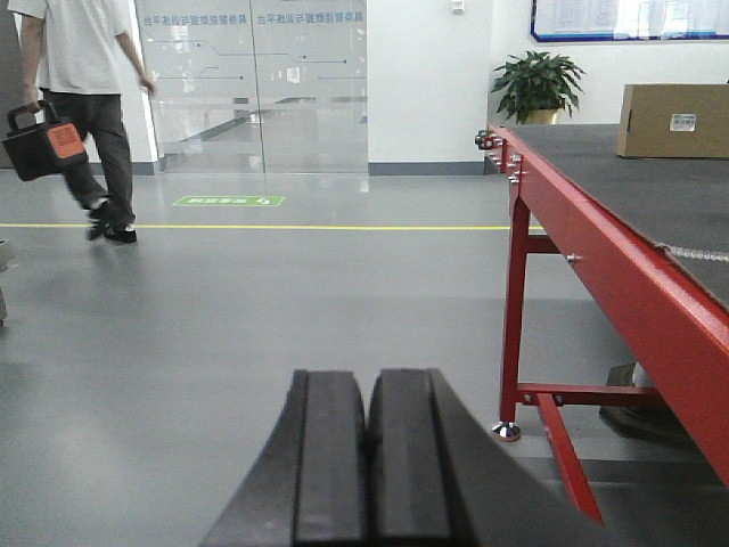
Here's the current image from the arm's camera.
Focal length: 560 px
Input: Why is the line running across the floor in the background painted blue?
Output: The line across the floor is actually yellow, not blue.
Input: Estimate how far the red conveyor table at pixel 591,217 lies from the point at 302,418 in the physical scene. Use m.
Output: 0.83 m
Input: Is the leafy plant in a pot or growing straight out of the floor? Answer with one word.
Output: Pot
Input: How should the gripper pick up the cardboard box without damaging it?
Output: It should hold the box by opposite sides with gentle, even pressure so the cardboard doesn't get crushed, provided the jaws open wide enough.
